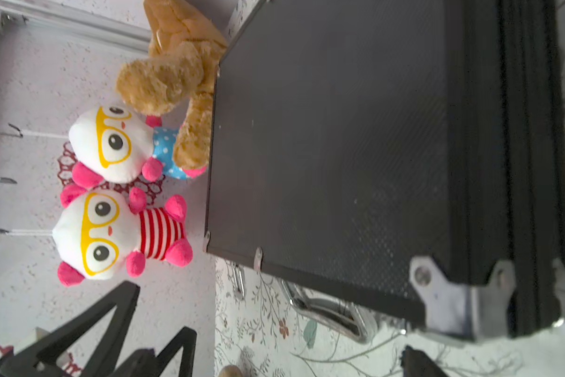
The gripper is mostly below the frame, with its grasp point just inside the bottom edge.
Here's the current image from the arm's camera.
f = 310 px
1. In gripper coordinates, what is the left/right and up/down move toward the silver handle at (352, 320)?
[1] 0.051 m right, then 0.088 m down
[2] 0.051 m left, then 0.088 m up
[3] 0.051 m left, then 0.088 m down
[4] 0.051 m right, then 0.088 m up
1
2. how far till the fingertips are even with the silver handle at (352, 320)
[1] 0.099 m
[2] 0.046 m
1
